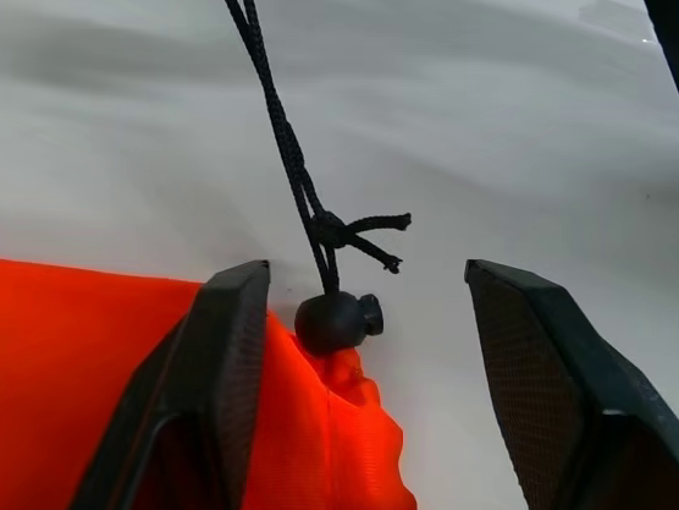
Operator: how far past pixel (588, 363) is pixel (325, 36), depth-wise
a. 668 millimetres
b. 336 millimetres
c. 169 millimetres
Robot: c.
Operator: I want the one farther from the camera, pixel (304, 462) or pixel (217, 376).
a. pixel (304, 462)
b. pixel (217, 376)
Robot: a.
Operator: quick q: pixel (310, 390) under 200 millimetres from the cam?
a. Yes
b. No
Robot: a.
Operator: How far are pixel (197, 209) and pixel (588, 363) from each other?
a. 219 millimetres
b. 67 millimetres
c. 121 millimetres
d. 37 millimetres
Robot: c.
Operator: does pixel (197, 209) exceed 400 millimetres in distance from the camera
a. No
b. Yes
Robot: a.
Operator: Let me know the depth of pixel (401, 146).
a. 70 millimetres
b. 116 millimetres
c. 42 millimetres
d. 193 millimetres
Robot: d.
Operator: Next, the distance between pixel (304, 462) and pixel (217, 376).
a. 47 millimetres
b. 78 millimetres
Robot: a.
